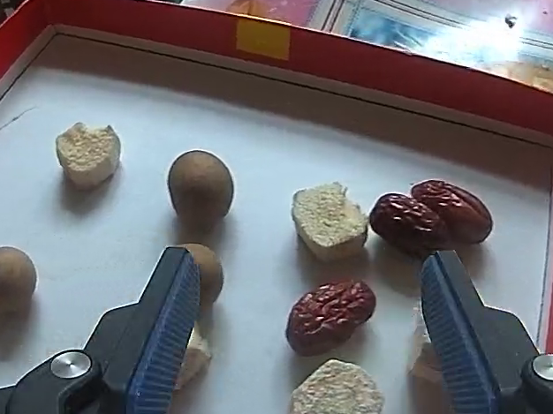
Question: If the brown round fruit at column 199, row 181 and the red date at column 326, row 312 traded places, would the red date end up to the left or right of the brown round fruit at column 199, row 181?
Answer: left

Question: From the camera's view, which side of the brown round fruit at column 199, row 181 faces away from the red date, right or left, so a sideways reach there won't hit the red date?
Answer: left

